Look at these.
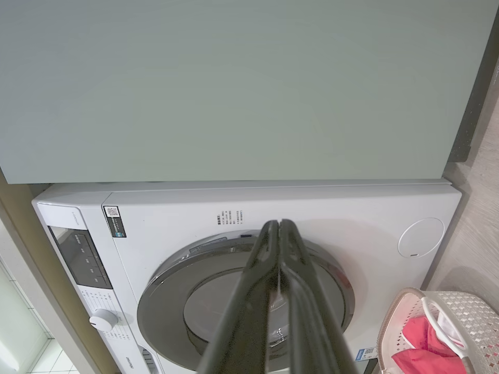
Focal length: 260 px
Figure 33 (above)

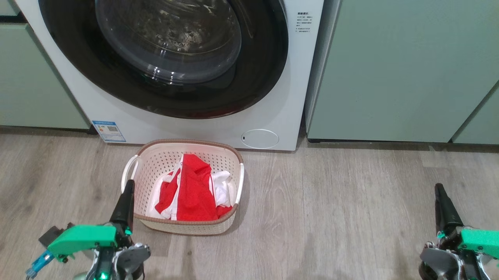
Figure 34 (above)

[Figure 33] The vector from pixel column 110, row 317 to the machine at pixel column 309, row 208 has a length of 0.536 m.
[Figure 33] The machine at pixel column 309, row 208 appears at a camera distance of 0.494 m.
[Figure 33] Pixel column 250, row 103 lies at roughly 0.429 m from the camera.
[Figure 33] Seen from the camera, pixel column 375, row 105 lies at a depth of 0.432 m.
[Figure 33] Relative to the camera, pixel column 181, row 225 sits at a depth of 0.503 m.
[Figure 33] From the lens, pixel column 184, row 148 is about 0.456 m away.
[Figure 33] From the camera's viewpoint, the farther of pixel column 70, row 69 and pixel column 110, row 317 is pixel column 110, row 317.
